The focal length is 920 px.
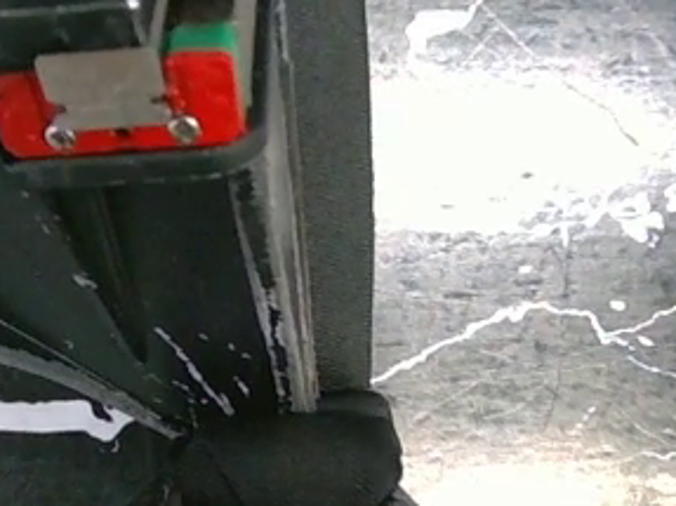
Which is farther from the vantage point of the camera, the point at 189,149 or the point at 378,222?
the point at 378,222

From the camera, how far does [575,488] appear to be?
0.559ft

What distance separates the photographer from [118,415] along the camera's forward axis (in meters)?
0.16

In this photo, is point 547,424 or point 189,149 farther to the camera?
point 547,424

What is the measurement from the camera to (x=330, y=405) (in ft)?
0.51

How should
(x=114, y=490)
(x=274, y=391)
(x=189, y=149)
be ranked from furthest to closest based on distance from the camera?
(x=114, y=490)
(x=274, y=391)
(x=189, y=149)

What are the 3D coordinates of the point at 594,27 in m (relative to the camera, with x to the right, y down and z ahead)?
(0.043, -0.038, 0.165)

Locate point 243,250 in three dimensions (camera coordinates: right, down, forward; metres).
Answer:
(-0.012, 0.000, 0.114)

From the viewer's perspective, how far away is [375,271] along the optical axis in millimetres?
162

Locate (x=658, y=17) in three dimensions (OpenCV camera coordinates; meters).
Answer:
(0.055, -0.040, 0.166)

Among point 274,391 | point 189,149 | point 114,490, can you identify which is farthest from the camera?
point 114,490

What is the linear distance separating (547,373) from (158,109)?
4.49 inches

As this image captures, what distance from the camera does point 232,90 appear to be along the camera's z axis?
0.07 metres

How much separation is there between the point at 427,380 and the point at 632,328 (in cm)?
3.9

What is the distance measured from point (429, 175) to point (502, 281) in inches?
0.90

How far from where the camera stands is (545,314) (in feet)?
0.55

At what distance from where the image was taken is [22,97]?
2.80 inches

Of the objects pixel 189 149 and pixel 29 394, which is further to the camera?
pixel 29 394

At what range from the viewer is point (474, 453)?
16.7 centimetres

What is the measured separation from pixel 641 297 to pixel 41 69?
12.9cm

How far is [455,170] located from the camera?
6.42 inches
